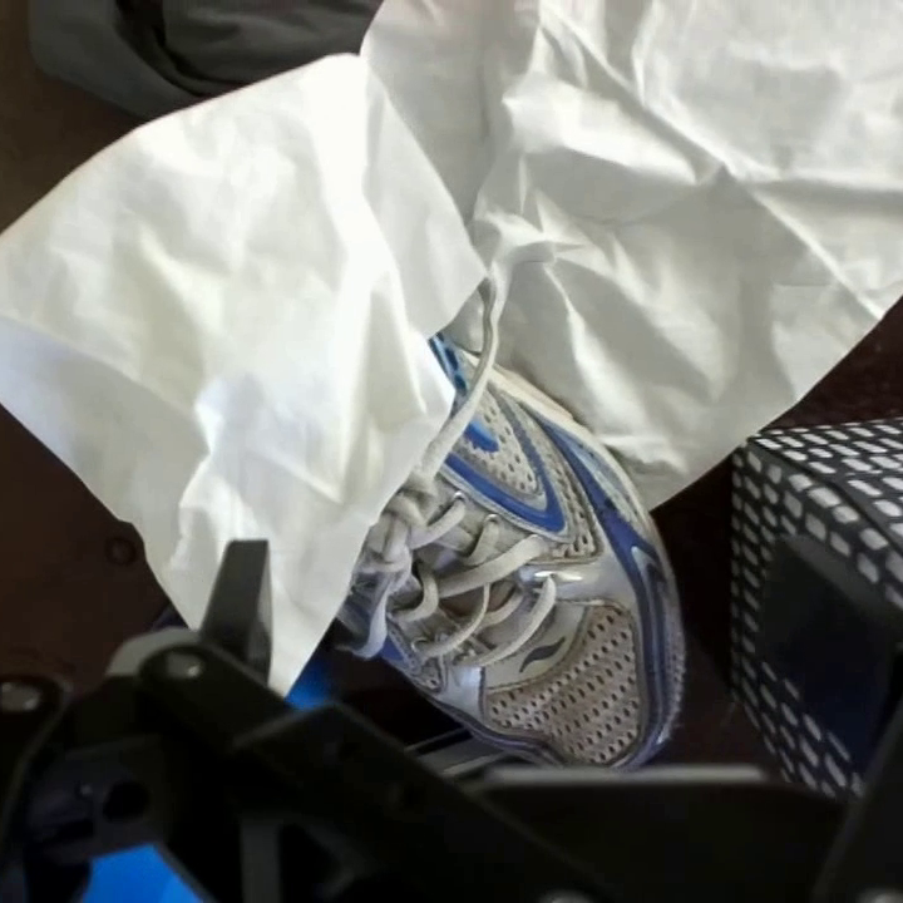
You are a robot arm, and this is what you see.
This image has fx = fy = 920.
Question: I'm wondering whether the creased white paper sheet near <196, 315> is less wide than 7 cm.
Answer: nope

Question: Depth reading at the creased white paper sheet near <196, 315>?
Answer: 21.2 cm

